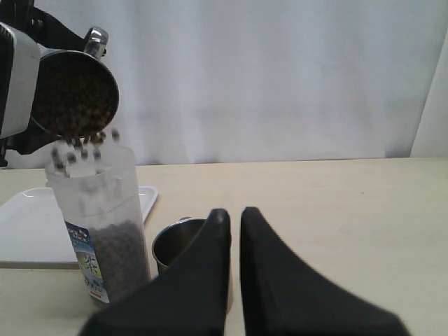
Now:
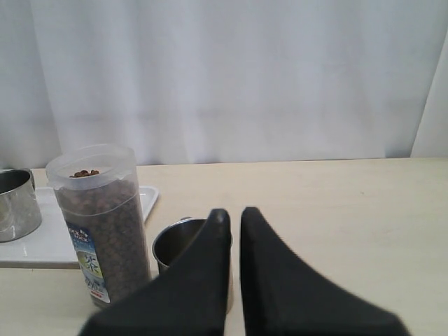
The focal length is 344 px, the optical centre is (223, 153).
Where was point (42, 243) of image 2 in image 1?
[41, 244]
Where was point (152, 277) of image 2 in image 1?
[151, 277]
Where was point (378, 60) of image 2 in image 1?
[378, 60]
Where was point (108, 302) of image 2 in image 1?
[107, 302]
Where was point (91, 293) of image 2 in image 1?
[90, 293]
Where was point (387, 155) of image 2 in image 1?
[387, 154]
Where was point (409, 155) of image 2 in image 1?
[408, 155]
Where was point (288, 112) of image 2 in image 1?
[287, 112]
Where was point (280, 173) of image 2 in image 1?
[280, 173]
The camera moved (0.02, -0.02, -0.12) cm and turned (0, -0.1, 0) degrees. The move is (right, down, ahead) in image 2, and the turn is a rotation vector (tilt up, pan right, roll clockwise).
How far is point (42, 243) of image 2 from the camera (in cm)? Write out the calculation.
In image 1: (41, 244)
Lens distortion: small
With the camera's turn undone = (41, 244) rotated by (0, 0.1, 0) degrees = (42, 244)
Disparity in y = 244 - 243 = 1 px, too small to triangulate
Depth ≈ 50.5 cm
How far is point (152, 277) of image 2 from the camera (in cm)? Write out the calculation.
In image 1: (151, 277)
Lens distortion: small
With the camera's turn undone = (151, 277) rotated by (0, 0.1, 0) degrees = (152, 277)
Disparity in x = 152 - 152 = 0 px, too small to triangulate
Depth ≈ 42.9 cm
